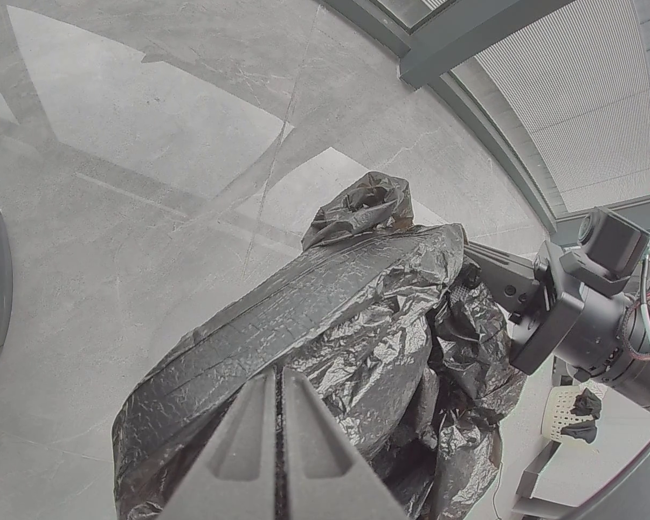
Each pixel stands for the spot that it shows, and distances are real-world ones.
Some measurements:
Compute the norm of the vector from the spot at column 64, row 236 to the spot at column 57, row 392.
0.174 meters.
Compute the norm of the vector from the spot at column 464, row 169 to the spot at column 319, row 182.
0.560 meters.
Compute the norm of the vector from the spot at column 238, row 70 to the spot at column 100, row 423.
0.518 meters.
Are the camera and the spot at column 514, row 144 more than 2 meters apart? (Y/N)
N.
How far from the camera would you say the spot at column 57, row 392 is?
0.203 meters.
